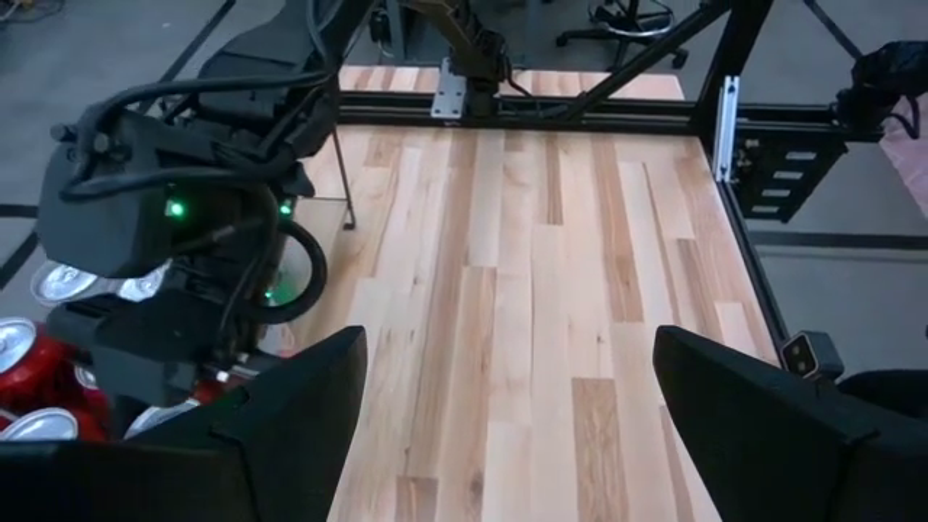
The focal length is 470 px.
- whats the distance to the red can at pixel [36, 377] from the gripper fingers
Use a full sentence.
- Right now, the red can at pixel [36, 377] is 41.2 cm from the gripper tips.
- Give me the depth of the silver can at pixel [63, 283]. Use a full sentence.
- From the lens, the silver can at pixel [63, 283] is about 38.5 cm away.
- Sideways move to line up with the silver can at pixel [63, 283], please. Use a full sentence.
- Relative to the jaws, the side-to-side position of the silver can at pixel [63, 283] is 34.7 cm to the left.
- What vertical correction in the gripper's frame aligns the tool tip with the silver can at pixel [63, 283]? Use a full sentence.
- The gripper's vertical error to the silver can at pixel [63, 283], expressed in its own frame, is 9.1 cm down.
